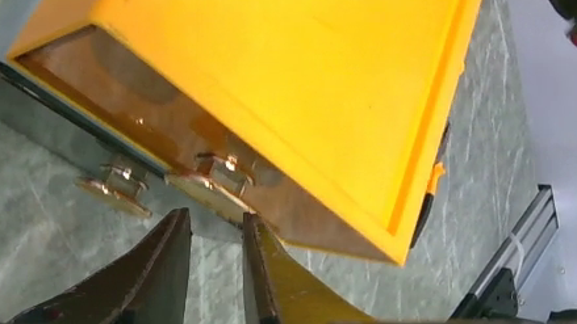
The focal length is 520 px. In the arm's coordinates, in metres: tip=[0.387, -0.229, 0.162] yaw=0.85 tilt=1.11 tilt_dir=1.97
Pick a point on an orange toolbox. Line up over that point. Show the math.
Orange toolbox: at (304, 15)
Spot straight below the gripper: (32, 207)
Gap right in the image ≈ 0.037 m
Gap up in the image ≈ 0.070 m
Image right, in the arm's axes = (cos(yaw), sin(yaw)) = (cos(0.85), sin(0.85)) = (0.660, 0.751)
Image up, in the arm's axes = (-sin(yaw), cos(yaw)) = (-0.751, 0.660)
Move = gap right · image right + gap up · image up = 0.037 · (0.660, 0.751) + 0.070 · (-0.751, 0.660) = (-0.028, 0.074) m
Target = tip + move = (0.387, -0.229) + (-0.028, 0.074) = (0.359, -0.155) m
Length of the move = √((-0.028)² + 0.074²) = 0.079 m
Lined up to begin with (within 0.02 m)? 0.079 ≥ 0.02, so no
